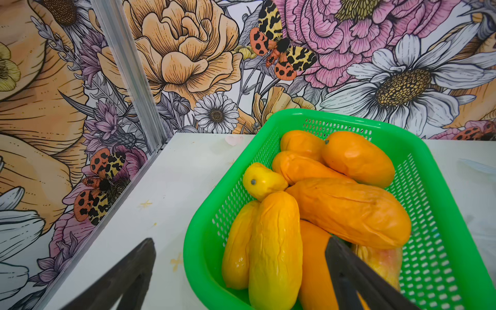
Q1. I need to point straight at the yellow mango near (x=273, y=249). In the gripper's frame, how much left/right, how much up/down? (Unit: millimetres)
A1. Move the gripper 31 millimetres to the right and 75 millimetres down.

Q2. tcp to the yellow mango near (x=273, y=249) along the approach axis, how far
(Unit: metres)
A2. 0.052 metres along the approach axis.

